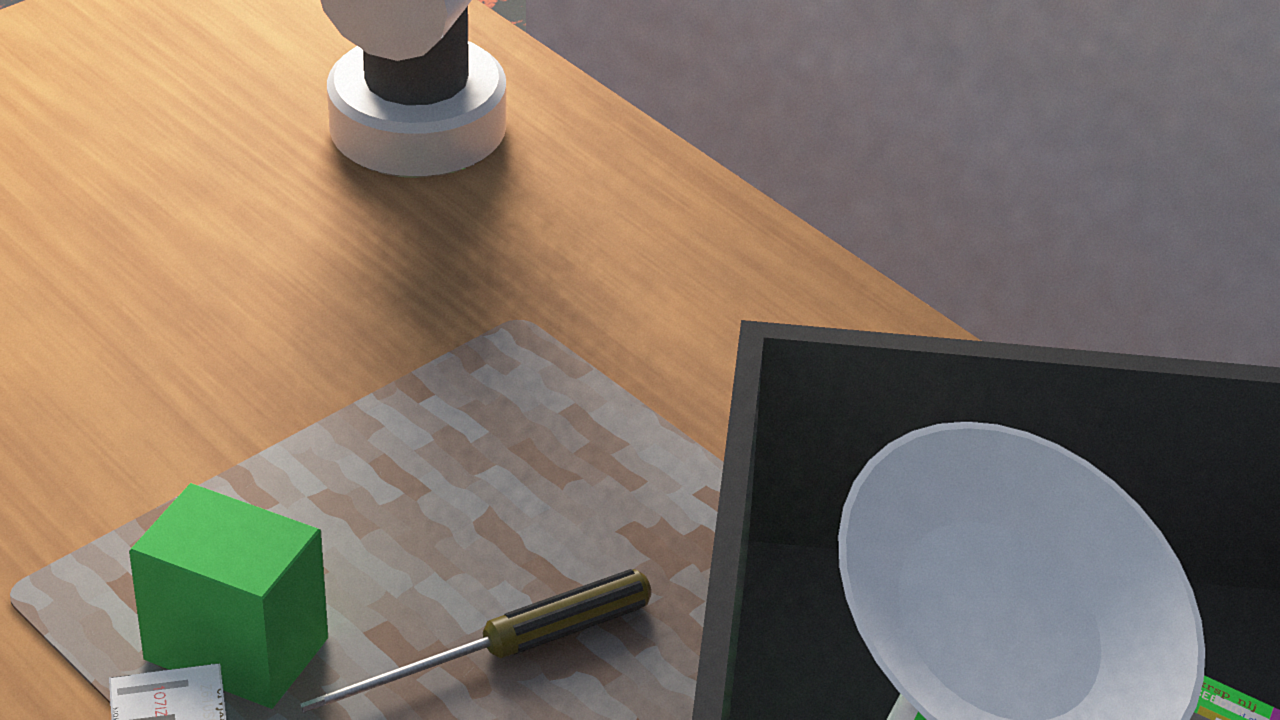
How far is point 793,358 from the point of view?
3.611 ft

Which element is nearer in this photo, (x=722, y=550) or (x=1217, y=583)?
(x=722, y=550)

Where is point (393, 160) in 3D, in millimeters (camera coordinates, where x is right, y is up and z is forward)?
(-129, 104, 1372)

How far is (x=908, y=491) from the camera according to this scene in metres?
1.00

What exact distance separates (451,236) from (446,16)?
0.11 metres

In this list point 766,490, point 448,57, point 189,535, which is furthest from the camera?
point 448,57

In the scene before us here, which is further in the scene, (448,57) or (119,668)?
(448,57)

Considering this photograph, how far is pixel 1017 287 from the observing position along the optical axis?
152.9 cm

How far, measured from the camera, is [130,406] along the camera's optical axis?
4.055 feet

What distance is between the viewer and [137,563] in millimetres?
1069

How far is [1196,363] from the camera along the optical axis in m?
1.09

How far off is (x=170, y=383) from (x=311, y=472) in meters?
0.10

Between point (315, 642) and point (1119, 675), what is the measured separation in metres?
0.34

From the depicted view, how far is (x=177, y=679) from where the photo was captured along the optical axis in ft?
3.45

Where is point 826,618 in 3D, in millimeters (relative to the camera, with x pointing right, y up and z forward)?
(80, -112, 1134)

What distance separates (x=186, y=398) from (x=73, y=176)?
0.19 meters

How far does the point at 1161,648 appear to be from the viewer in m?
1.00
